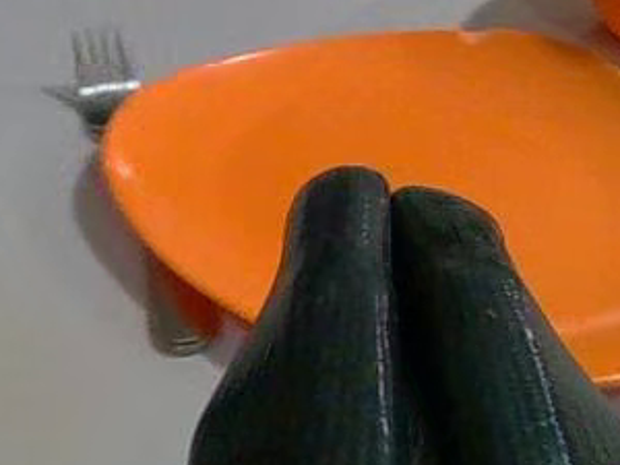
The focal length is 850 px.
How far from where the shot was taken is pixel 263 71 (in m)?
0.37

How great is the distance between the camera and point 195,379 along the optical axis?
0.24 meters

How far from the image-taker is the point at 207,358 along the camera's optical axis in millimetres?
243

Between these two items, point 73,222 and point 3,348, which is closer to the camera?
point 3,348

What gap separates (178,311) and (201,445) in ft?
0.64

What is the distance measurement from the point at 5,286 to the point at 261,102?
0.14m

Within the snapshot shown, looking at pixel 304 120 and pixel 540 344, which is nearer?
pixel 540 344

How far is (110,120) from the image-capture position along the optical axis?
348 mm

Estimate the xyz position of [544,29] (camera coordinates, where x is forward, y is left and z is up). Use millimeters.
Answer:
(439, -126, 108)

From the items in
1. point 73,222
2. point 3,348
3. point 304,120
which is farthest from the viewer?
point 304,120

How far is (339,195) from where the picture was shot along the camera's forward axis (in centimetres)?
9.1

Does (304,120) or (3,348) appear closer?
(3,348)

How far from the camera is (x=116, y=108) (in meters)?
0.35

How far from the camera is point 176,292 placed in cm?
26.6

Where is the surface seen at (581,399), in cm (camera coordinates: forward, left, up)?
(6.7, -2.1, -1.3)

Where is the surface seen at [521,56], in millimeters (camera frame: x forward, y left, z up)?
(386, -99, 83)

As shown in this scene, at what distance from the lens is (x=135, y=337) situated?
0.25m

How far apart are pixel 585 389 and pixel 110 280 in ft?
0.71

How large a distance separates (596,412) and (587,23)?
1.386ft

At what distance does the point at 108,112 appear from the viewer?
1.156ft

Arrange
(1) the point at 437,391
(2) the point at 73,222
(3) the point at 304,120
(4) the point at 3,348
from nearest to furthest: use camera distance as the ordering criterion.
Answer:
1. (1) the point at 437,391
2. (4) the point at 3,348
3. (2) the point at 73,222
4. (3) the point at 304,120

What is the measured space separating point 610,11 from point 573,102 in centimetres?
7.9
